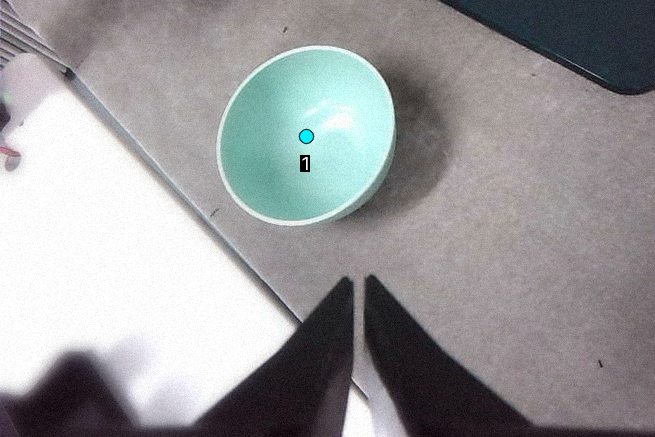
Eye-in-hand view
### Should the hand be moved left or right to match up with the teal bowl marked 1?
left

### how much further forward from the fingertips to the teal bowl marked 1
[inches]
9.5

